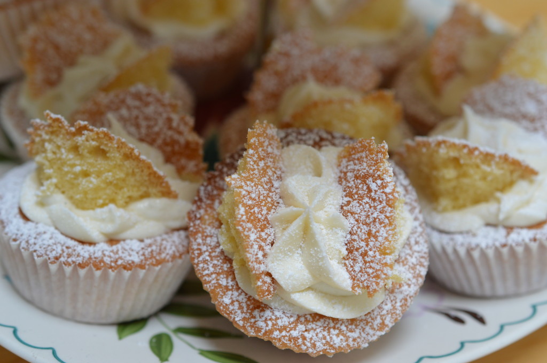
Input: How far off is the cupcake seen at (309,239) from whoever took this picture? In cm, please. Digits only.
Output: 24.4
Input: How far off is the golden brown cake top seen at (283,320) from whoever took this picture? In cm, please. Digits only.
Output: 24.3
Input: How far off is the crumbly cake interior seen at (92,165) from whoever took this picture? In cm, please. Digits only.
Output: 25.6
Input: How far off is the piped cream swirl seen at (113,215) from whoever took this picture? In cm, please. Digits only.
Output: 25.7
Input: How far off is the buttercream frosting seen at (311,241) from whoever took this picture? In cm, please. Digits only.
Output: 24.3
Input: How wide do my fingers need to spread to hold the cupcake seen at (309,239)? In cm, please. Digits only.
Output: 6.5
